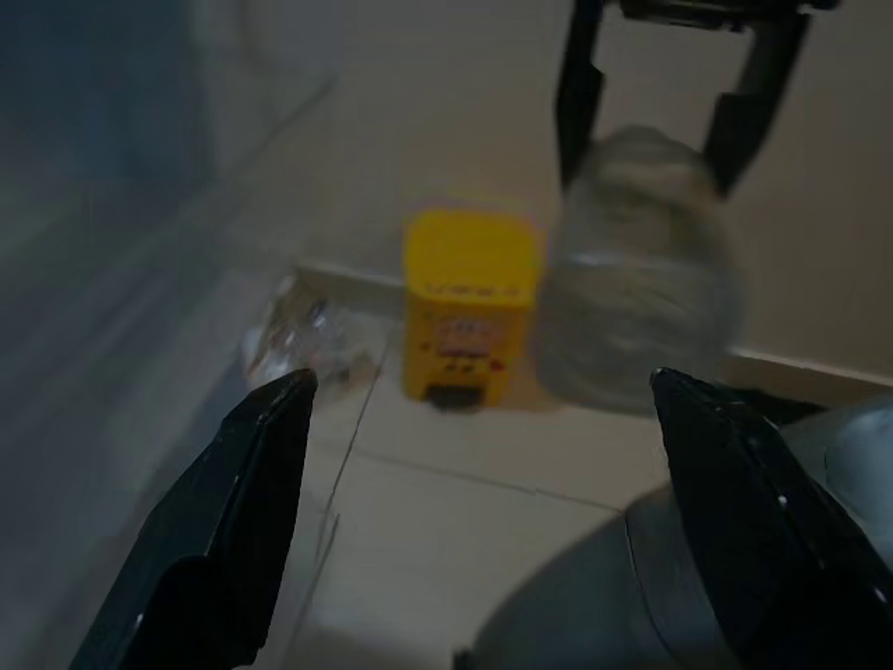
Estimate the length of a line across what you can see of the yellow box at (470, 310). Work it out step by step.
Real size ≈ 35.2 cm
Edges: (469, 407), (473, 211)
Size in the image = √((473 - 469)² + (407 - 211)²) = 196 px
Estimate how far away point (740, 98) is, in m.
0.187
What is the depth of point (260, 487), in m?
0.078
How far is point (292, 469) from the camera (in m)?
0.093
